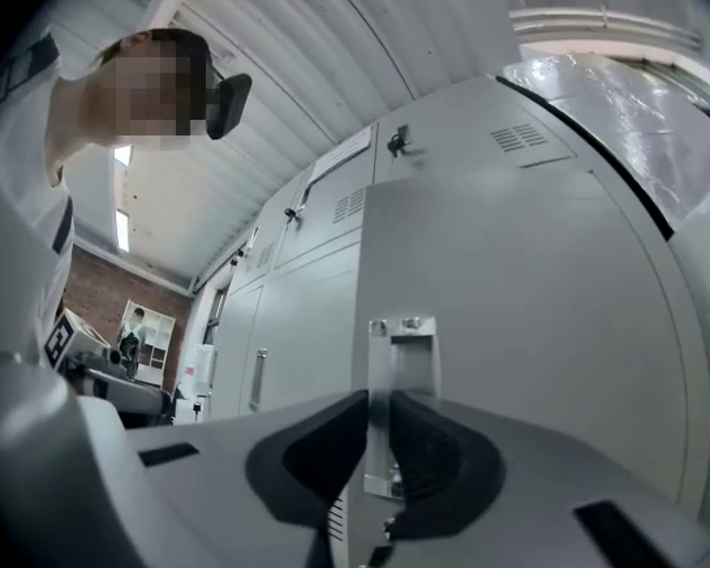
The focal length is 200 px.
(1) I need the actual distance from the spot at pixel column 205, row 250 to the spot at pixel column 319, row 310, not the on-screen one. Answer in centimeters.
Solution: 362.9
(2) I need the actual distance from the spot at pixel column 355, row 442 to the spot at pixel column 424, row 421, not the on-screen one. Answer in centimeters.
Solution: 4.4
(3) I need the actual distance from the spot at pixel column 310, row 349 to the spot at pixel column 242, row 275, not the on-screen one. Answer in centimeters.
Solution: 44.6
